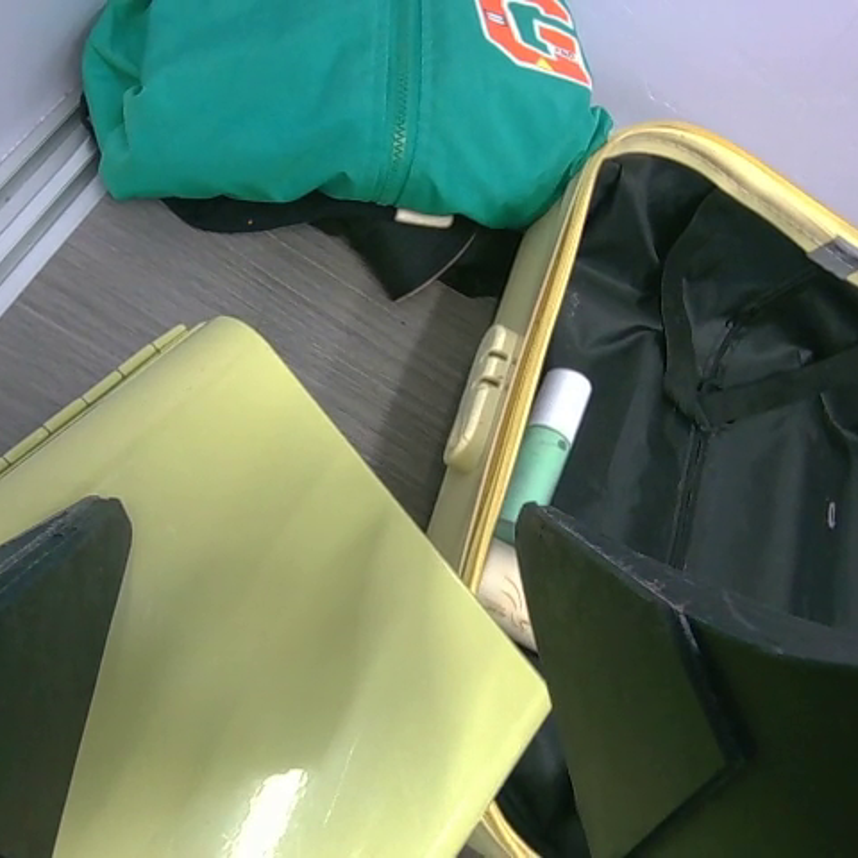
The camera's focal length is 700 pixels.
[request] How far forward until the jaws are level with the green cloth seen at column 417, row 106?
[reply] approx. 27.0 cm
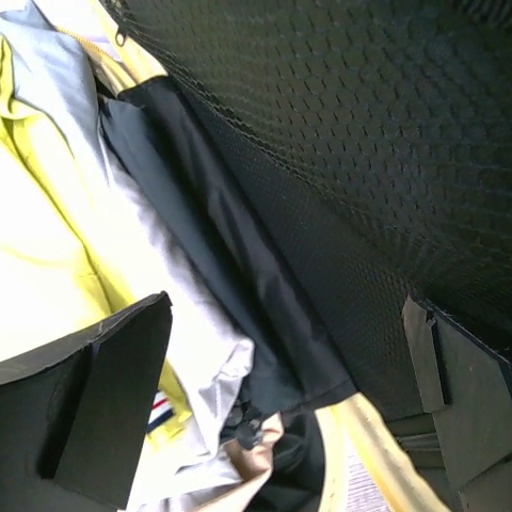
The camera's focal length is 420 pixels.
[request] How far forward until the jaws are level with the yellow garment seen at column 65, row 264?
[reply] approx. 6.3 cm
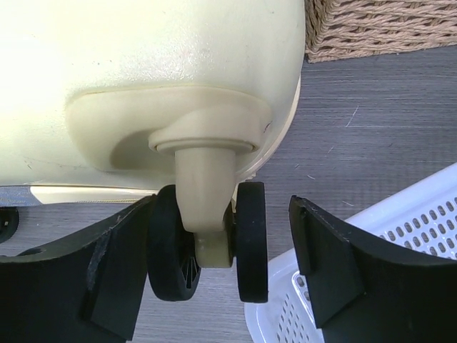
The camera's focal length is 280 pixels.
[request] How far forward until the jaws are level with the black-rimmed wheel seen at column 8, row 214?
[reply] approx. 7.8 cm
